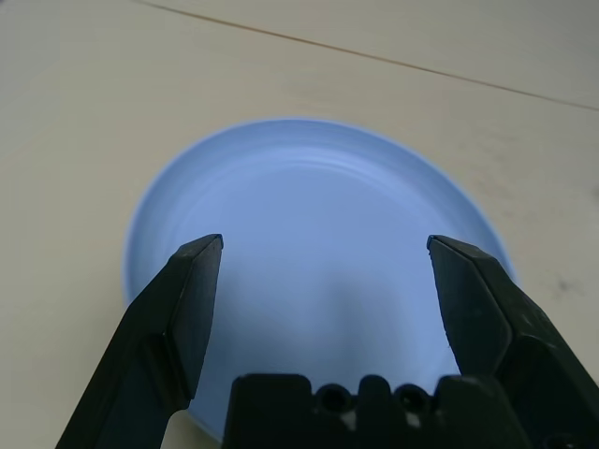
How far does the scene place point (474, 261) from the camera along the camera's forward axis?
0.10 metres

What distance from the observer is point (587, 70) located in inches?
18.54

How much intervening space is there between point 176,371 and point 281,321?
4.02 inches

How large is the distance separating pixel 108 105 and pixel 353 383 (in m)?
0.25

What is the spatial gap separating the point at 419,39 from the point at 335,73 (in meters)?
0.15

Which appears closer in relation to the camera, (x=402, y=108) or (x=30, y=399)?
(x=30, y=399)

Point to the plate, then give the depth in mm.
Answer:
(318, 225), 224 mm

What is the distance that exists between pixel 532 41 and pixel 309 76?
1.176 feet

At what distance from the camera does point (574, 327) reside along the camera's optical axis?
0.23 metres

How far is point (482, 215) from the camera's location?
0.23m

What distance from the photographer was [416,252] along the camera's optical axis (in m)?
0.22

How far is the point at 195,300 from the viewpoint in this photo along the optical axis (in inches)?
3.84

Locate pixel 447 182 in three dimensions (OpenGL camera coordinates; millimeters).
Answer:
(97, 28, -242)

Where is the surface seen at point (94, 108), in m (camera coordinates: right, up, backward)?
(-0.146, 0.083, -0.261)

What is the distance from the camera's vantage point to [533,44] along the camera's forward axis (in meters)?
0.49

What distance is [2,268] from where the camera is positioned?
18.3 centimetres

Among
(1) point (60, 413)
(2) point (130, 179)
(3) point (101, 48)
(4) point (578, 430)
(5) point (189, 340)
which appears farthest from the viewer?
(3) point (101, 48)

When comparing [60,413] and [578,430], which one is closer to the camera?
[578,430]
